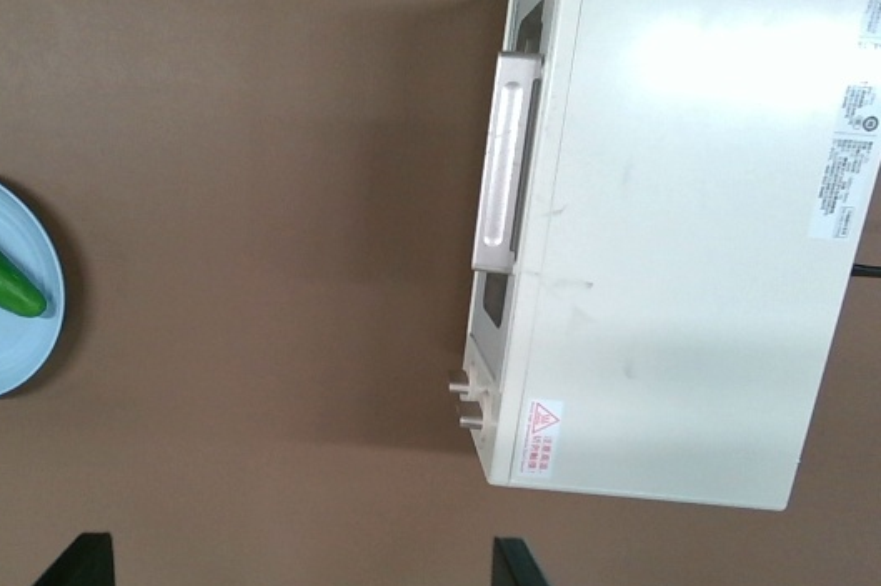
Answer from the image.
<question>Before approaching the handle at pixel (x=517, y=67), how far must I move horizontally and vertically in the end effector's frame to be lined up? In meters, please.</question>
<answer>right: 0.105 m; up: 0.172 m</answer>
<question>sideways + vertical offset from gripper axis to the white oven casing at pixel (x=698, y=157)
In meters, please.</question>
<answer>right: 0.209 m; up: 0.118 m</answer>
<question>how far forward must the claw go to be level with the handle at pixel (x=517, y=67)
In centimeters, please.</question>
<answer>25.1 cm</answer>
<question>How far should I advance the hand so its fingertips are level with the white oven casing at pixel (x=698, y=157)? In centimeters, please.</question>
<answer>23.7 cm</answer>
